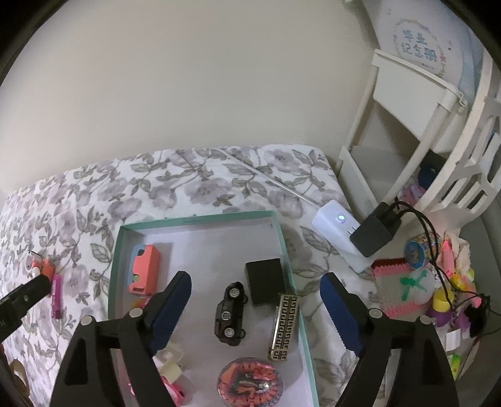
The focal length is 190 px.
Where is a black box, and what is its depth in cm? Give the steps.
Pixel: (266, 280)
Endpoints: (248, 286), (284, 279)
Size in the image = sqrt((284 - 248)^2 + (286 - 279)^2) = 37 px
Real size ≈ 4.2 cm
Depth = focal length * real size / size in the image = 190 * 4.2 / 37 = 21.6 cm
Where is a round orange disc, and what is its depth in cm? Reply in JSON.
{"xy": [250, 383], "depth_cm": 14.7}
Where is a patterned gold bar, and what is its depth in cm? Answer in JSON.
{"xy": [283, 327], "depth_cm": 18.3}
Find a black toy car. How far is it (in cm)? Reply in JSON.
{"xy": [230, 314], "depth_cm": 18.5}
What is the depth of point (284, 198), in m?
0.323
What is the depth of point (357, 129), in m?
0.383
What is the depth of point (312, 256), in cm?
26.7
